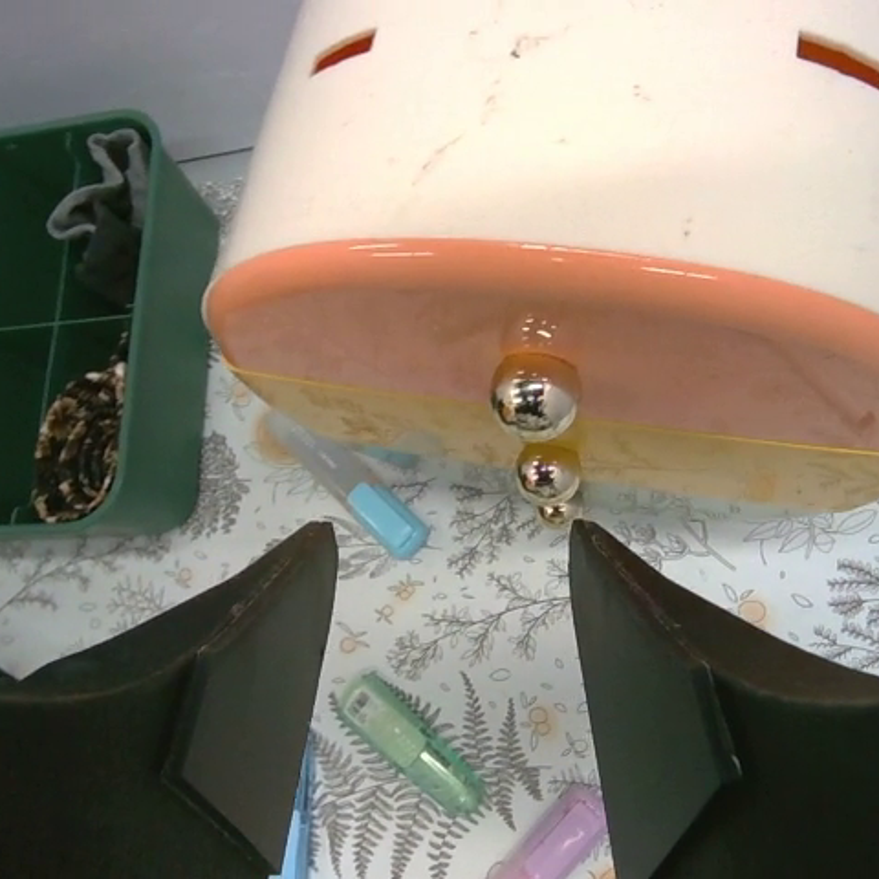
In photo terms, if a rope tied to the green compartment tray @ column 39, row 330 is pulled rightwards, does the green compartment tray @ column 39, row 330 move away from the centre or toward the centre?
(A) toward the centre
(B) away from the centre
-> A
To slide the pink highlighter @ column 572, row 828 horizontally in the image until it touches the green highlighter @ column 372, row 709, which way does the pink highlighter @ column 572, row 828 move, left or right?
(A) left
(B) right
-> A
If someone blew on the green compartment tray @ column 39, row 330 from the side facing the middle of the photo, which way would it drift in the image, left or right?
(A) left
(B) right
-> A
If a bug swapped left and right in a detector, which object would it wrongly call the left one, the blue-capped highlighter @ column 336, row 467 or the pink highlighter @ column 572, row 828?
(A) the blue-capped highlighter
(B) the pink highlighter
-> B
